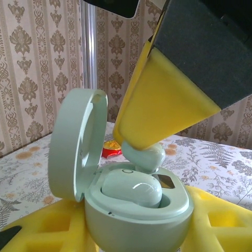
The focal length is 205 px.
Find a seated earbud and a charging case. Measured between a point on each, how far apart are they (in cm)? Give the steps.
Seated earbud: pixel (133, 190), depth: about 6.6 cm
Charging case: pixel (139, 215), depth: about 5.8 cm
Difference in the image plane: about 0.5 cm
Depth difference = 6.6 - 5.8 = 0.8 cm
Straight-line distance = sqrt(difference in the image plane^2 + depth difference^2) = sqrt(0.5^2 + 0.8^2) = 0.9 cm
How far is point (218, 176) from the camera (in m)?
0.506
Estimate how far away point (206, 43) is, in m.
0.077
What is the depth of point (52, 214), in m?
0.066
